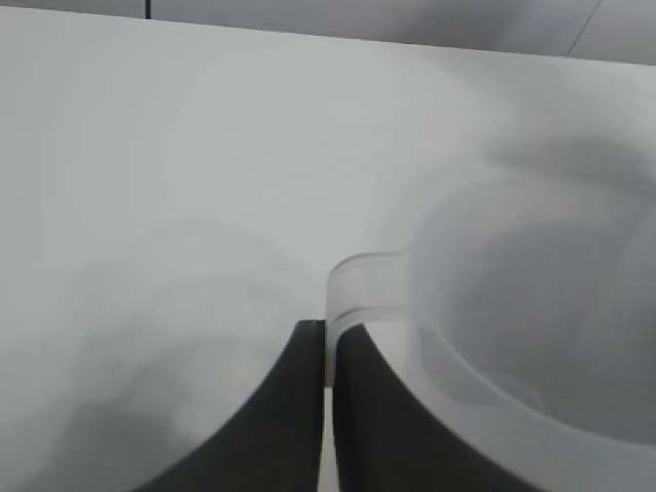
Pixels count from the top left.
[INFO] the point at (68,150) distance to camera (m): 0.25
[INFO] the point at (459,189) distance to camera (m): 0.29
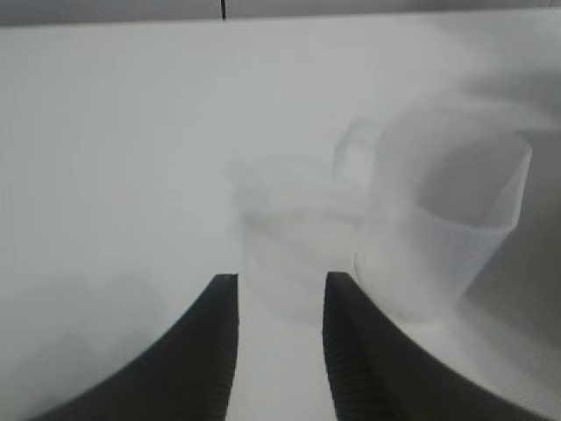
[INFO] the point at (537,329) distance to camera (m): 0.24
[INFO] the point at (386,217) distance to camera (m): 0.29
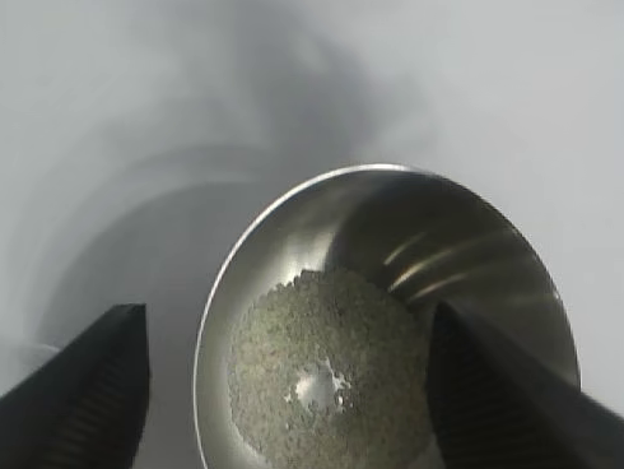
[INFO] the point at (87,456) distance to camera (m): 0.09
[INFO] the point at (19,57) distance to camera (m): 0.37
